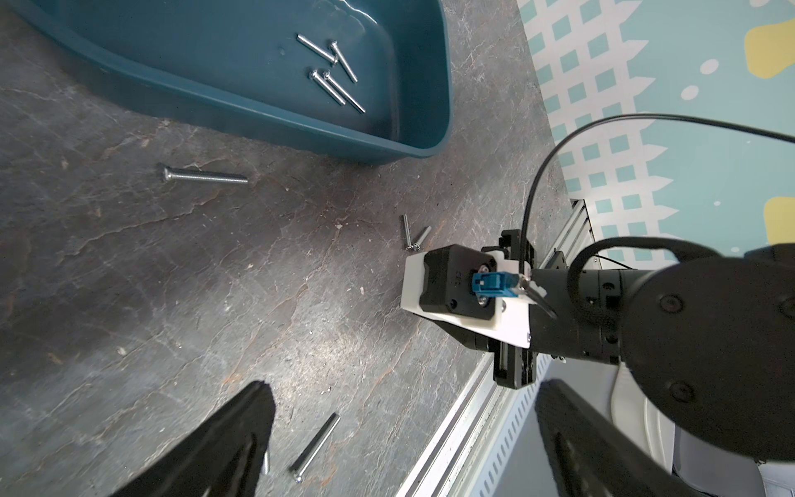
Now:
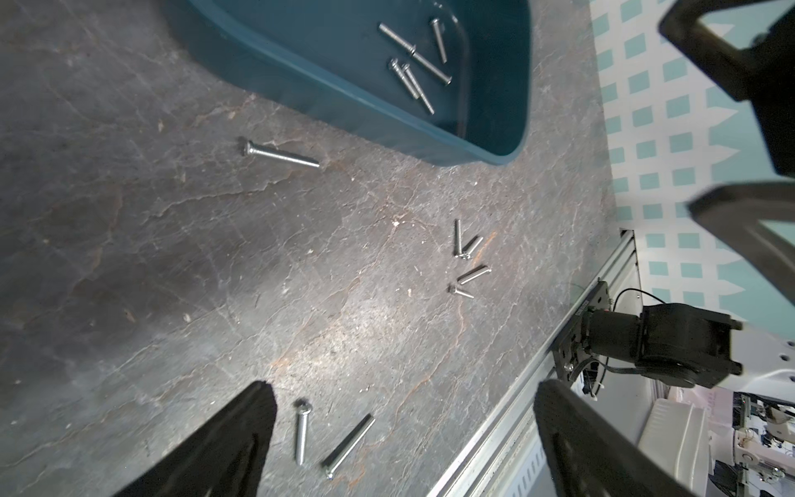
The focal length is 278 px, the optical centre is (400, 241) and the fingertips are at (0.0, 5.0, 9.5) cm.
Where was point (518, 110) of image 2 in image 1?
[442, 106]
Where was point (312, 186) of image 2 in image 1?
[244, 202]
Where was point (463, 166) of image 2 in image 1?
[402, 161]
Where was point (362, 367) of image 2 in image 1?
[321, 370]
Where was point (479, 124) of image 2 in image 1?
[410, 119]
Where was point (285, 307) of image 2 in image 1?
[230, 324]
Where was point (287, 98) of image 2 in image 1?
[201, 121]
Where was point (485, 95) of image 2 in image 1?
[412, 93]
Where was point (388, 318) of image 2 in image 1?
[342, 318]
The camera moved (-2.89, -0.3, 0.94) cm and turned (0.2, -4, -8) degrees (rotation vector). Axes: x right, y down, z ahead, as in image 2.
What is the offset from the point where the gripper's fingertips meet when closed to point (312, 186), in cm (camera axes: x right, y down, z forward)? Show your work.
In image 1: (244, 202)
Lens distortion: small
With the camera's turn undone = (244, 202) rotated by (-0.2, 4, 8) degrees = (275, 185)
Disparity in x = 275 − 312 = -37 px
Pixels from centre = 275 − 400 = -125 px
Depth = (focal length × move right − pixels from centre × move ahead) / disparity = (278 × (-2.89) − (-125) × 0.94) / (-37) = (-803.42 − (-117.5)) / (-37) = -685.92 / (-37) = 18.5 cm
Right of the camera ≈ -5.8 cm
Down from the camera ≈ -3.4 cm
Offset = (right, down, depth) − fingertips = (-5.8, -3.4, 18.5) − (0.0, 5.0, 9.5) = (-5.8, -8.4, 9.0) cm
Between the fingers? no
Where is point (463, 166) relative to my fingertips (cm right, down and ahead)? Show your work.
In image 1: (402, 161)
Lens distortion: small
With the camera's turn undone = (402, 161) rotated by (-0.2, 4, 8) degrees = (432, 164)
Disparity in x = 432 − 463 = -31 px
Pixels from centre = 432 − 400 = 32 px
Depth = (focal length × move right − pixels from centre × move ahead) / disparity = (278 × (-2.89) − 32 × 0.94) / (-31) = (-803.42 − 30.08) / (-31) = -833.5 / (-31) = 26.9 cm
Right of the camera ≈ 6.1 cm
Down from the camera ≈ -6.8 cm
Offset = (right, down, depth) − fingertips = (6.1, -6.8, 26.9) − (0.0, 5.0, 9.5) = (6.1, -11.8, 17.4) cm
Between the fingers? no
